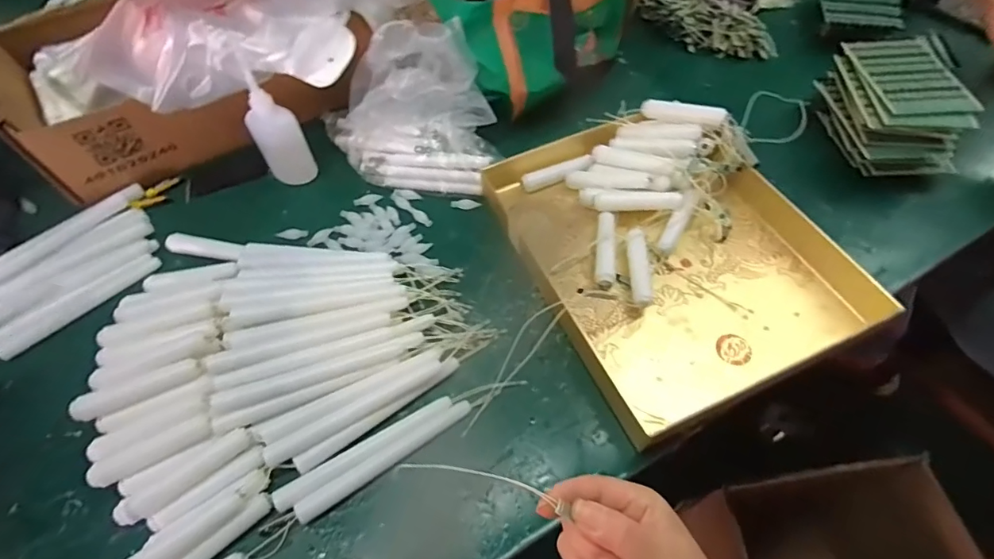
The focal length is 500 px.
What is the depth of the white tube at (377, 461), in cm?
40.5
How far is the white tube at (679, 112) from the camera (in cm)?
53.9
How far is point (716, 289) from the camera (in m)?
0.47
